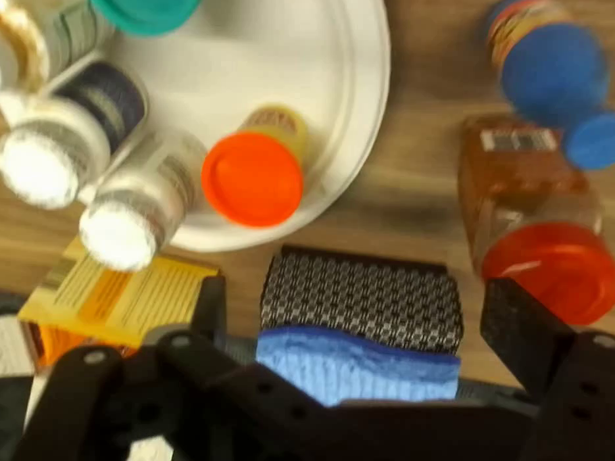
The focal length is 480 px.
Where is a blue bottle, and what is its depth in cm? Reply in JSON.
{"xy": [548, 57], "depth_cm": 16.3}
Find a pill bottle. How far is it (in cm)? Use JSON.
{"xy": [133, 216], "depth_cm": 22.7}
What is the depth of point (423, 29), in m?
0.231
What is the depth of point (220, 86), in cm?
26.9
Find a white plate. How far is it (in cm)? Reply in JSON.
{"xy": [285, 45], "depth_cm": 24.8}
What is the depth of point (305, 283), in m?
0.293
